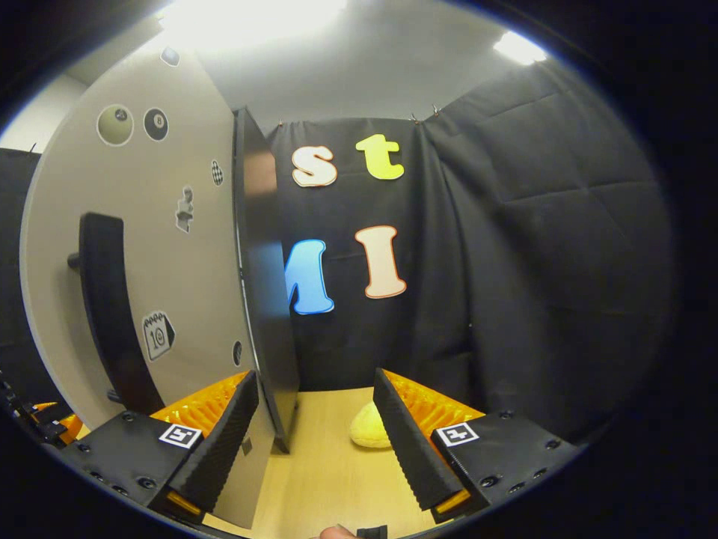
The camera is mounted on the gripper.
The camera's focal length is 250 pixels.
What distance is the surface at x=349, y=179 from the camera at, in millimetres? 858 mm.
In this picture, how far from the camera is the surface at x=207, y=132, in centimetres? 22.9 cm.
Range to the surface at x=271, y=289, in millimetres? 450 mm.
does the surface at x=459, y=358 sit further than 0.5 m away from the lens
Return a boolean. True
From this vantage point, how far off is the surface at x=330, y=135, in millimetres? 882 mm.
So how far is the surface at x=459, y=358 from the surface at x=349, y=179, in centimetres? 87.6 cm.
